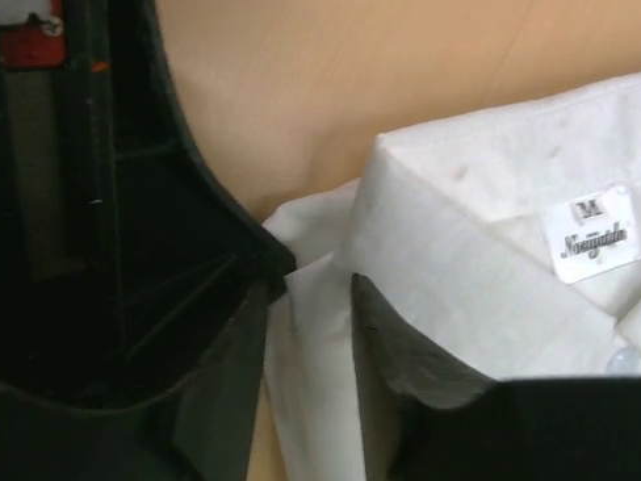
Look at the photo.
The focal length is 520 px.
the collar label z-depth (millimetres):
162
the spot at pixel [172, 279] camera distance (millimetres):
122
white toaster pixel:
no white toaster visible
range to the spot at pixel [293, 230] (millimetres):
158
